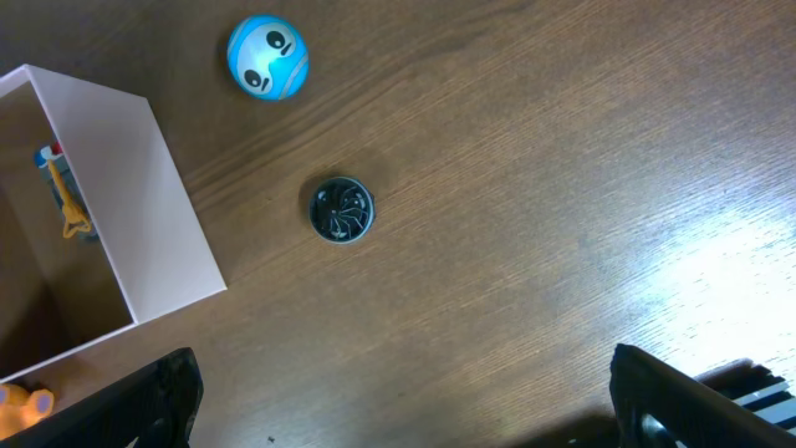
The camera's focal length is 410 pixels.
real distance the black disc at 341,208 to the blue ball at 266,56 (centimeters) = 12
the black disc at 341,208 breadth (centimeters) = 5
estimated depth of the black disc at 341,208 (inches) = 12
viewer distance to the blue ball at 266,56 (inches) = 11
